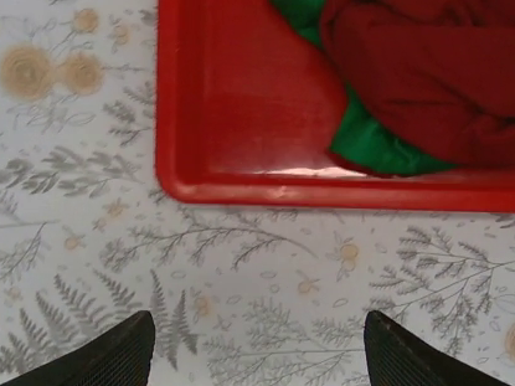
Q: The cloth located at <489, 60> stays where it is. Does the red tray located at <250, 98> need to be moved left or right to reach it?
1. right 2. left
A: 1
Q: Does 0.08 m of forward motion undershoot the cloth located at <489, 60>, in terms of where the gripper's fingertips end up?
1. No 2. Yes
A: 2
